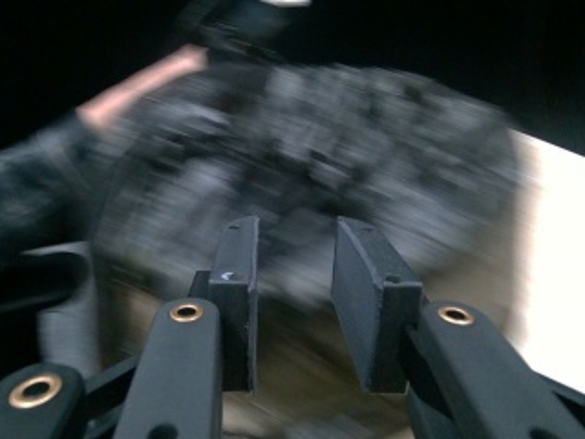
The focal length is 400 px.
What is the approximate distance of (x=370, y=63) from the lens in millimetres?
1365

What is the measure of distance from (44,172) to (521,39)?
61.34 inches

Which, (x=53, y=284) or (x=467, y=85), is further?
(x=467, y=85)

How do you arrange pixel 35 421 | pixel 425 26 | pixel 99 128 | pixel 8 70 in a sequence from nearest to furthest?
pixel 35 421, pixel 99 128, pixel 8 70, pixel 425 26

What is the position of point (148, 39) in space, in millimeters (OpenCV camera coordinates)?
(-385, -484, 1033)

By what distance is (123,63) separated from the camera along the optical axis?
1.035 m

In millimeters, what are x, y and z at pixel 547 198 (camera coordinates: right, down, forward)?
(290, -24, 480)

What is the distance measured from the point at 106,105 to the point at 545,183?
502mm

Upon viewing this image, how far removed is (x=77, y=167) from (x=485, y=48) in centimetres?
159.2

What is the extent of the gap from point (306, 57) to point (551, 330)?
110.1 centimetres

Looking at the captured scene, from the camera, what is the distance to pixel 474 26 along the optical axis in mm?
1475

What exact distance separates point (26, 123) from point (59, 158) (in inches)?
33.33

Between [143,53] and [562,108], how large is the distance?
1.455 meters

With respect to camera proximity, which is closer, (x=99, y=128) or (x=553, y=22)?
(x=99, y=128)

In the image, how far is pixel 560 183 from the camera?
0.500 m

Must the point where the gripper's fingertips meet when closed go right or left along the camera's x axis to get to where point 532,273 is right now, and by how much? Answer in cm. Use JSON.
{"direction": "right", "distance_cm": 22.3}

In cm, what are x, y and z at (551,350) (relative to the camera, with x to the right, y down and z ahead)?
(19.9, 10.1, 32.4)

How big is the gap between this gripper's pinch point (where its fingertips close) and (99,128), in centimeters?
31.1

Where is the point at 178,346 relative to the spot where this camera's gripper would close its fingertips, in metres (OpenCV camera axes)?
(-0.016, 0.013, -0.052)

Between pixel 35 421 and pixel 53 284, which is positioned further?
pixel 53 284

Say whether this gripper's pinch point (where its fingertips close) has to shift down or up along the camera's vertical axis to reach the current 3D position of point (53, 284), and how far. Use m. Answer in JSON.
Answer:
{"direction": "down", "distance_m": 0.065}

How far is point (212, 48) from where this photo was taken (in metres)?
0.335

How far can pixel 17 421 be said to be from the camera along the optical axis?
0.151ft

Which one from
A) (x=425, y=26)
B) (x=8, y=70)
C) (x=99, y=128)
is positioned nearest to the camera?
(x=99, y=128)

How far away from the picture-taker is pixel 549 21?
140.4 cm

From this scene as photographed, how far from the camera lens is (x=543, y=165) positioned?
537mm

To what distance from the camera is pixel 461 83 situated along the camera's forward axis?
158.7 cm
